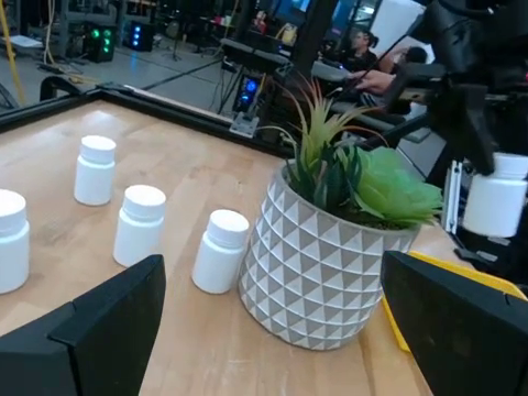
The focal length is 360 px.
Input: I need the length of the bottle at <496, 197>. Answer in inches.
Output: 3.0 inches
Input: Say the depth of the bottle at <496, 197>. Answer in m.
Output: 0.307 meters
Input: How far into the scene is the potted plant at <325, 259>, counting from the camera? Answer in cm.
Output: 26.4 centimeters
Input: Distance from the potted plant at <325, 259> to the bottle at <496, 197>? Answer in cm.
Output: 17.3 centimeters
